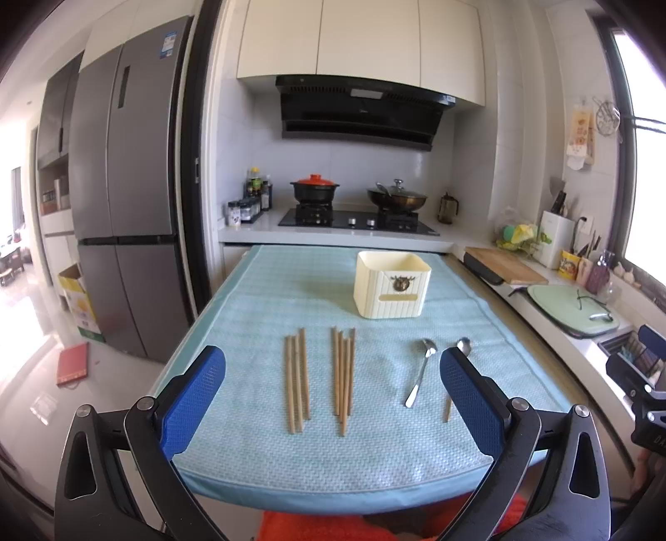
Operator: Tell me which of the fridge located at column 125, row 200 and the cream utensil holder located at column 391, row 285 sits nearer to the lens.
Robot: The cream utensil holder.
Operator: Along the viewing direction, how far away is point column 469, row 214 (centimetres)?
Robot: 125.4 cm.
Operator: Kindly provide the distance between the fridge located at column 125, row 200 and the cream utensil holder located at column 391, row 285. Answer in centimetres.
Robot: 118.1 cm.
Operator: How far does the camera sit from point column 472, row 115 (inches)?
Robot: 43.0 in.
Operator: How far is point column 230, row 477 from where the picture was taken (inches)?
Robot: 9.1 in.
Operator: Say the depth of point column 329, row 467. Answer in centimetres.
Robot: 26.1 cm.
